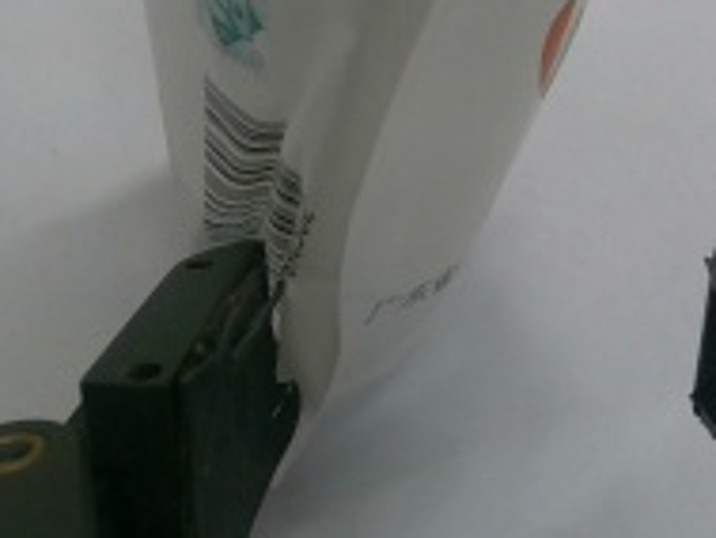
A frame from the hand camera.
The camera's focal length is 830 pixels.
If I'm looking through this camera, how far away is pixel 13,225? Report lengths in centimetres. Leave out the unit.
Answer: 13.5
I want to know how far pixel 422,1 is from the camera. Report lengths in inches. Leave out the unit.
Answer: 2.7
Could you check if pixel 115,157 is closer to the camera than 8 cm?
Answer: no
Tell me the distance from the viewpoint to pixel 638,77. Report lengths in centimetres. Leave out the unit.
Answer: 20.0
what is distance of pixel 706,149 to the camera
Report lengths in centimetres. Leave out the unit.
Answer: 19.0
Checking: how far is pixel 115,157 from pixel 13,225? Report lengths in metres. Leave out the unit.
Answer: 0.022
